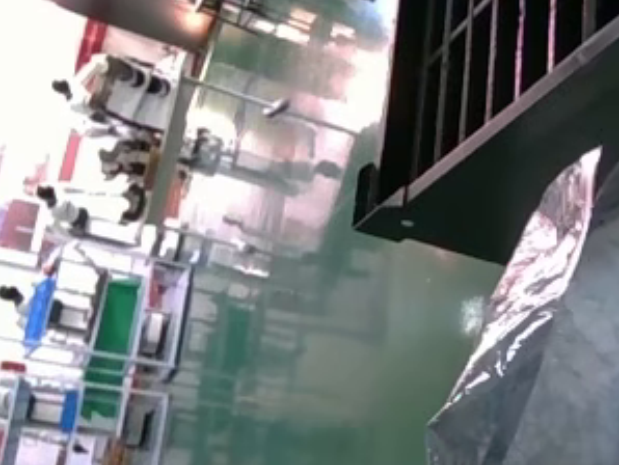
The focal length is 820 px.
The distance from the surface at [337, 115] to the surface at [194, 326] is 2.90 m.
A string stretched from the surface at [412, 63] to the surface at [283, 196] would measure 4.48 m.
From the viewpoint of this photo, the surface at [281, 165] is 5.42 m away.
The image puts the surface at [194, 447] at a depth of 5.89 m.
